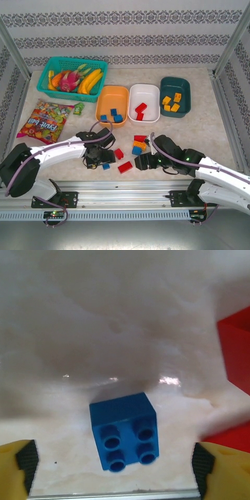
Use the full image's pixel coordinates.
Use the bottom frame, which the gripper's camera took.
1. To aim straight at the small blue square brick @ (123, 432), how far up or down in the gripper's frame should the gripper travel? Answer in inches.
up by 0.2
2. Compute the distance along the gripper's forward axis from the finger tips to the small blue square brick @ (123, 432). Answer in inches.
0.3
